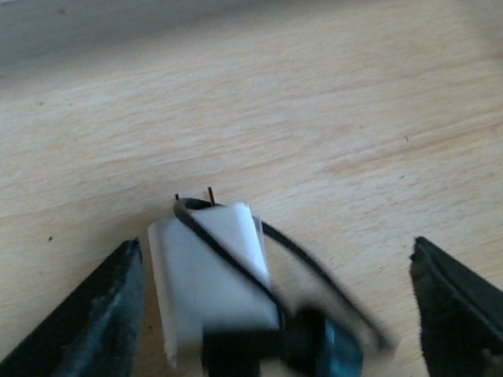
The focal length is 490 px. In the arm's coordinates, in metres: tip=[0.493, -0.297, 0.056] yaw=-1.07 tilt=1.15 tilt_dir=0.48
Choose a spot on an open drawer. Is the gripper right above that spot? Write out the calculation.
Open drawer: at (381, 109)
Spot straight below the gripper: (239, 347)
Gap right in the picture ≈ 0.072 m
Gap up in the picture ≈ 0.118 m
Picture right, in the arm's axes = (cos(yaw), sin(yaw)) = (cos(-1.07), sin(-1.07)) = (0.480, -0.877)
Picture up, in the arm's axes = (-sin(yaw), cos(yaw)) = (0.877, 0.480)
Move = gap right · picture right + gap up · picture up = 0.072 · (0.480, -0.877) + 0.118 · (0.877, 0.480) = (0.138, -0.007) m
Goal = tip + move = (0.493, -0.297) + (0.138, -0.007) = (0.631, -0.304) m
Length of the move = √(0.138² + (-0.007)²) = 0.138 m
Lined up (within 0.02 m)? 0.138 ≥ 0.02, so no
